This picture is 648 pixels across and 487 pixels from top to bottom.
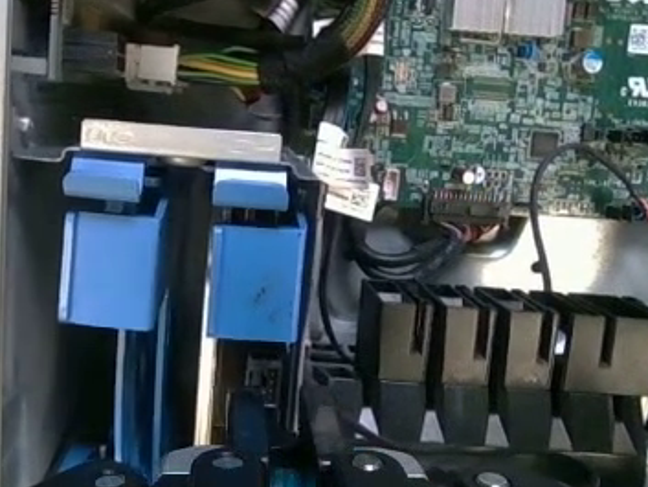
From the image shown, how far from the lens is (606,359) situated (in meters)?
0.25

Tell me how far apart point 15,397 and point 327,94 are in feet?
0.46

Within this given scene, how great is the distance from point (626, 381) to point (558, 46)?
0.14 meters

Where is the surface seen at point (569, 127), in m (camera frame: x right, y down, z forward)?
(0.101, -0.048, 0.310)

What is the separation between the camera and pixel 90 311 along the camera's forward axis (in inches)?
6.33

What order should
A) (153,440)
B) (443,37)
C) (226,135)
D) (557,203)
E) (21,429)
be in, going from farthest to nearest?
(557,203) > (443,37) > (153,440) > (21,429) > (226,135)

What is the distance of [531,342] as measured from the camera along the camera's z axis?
9.66 inches

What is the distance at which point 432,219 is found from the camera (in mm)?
307

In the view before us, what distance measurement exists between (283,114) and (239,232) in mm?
128

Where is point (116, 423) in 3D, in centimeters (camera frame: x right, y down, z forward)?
(-5.6, 4.8, 19.3)

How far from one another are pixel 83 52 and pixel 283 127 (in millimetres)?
128

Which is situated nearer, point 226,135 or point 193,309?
point 226,135

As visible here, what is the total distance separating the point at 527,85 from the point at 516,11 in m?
0.03

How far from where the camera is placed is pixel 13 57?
0.481ft

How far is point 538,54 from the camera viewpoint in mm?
302

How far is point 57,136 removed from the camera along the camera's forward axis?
0.17m

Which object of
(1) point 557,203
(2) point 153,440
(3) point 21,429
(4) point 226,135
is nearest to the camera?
(4) point 226,135

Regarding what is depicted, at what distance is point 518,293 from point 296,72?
0.11 m

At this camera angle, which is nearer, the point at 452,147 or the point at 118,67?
the point at 118,67

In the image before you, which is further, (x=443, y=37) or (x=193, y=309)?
(x=443, y=37)

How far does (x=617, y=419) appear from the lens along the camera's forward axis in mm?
254

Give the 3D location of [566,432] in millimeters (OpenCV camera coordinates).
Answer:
(77, 60, 249)

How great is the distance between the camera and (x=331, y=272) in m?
0.31
